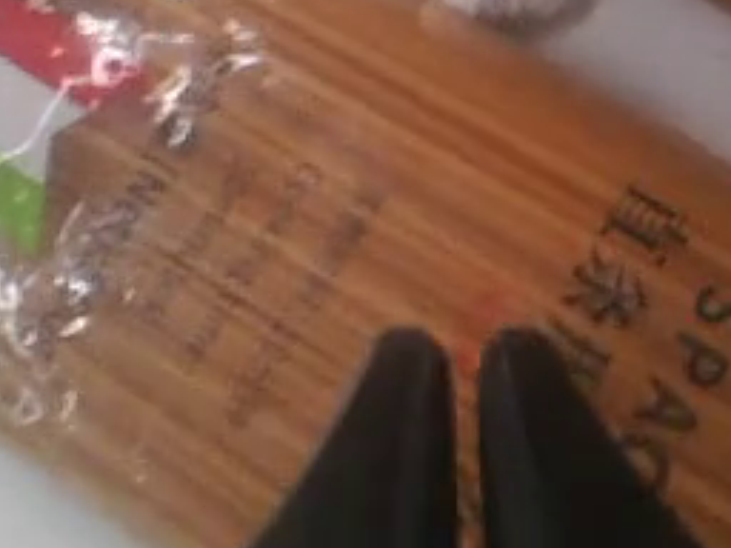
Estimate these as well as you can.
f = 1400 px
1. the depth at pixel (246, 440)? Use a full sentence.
The image puts pixel (246, 440) at a depth of 186 millimeters.
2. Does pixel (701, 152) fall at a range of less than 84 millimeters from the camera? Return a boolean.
False
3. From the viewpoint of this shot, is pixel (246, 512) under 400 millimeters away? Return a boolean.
True
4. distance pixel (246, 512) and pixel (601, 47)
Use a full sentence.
As the crow flies, pixel (246, 512) to pixel (601, 47) is 85 millimeters.
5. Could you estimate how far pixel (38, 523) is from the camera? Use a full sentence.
Along the camera's viewing axis, pixel (38, 523) is 218 millimeters out.
